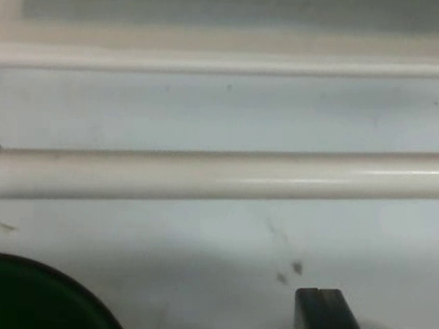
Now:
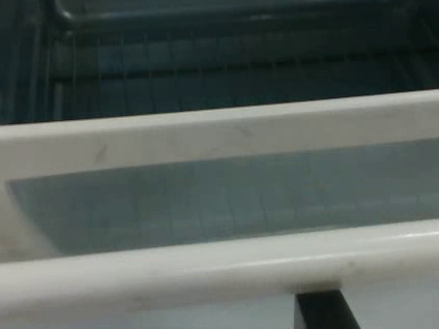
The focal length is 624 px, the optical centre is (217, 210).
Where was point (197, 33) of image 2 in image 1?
out of view
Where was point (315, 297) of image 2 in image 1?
on the gripper
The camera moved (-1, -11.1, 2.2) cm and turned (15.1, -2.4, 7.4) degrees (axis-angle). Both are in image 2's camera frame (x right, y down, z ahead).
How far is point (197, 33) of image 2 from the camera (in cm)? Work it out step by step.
Match in image 1: out of view, so can't triangulate
Depth ≈ 61.5 cm
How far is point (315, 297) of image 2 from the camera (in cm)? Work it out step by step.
Match in image 1: it moves with the camera, so can't triangulate
Depth ≈ 16.5 cm
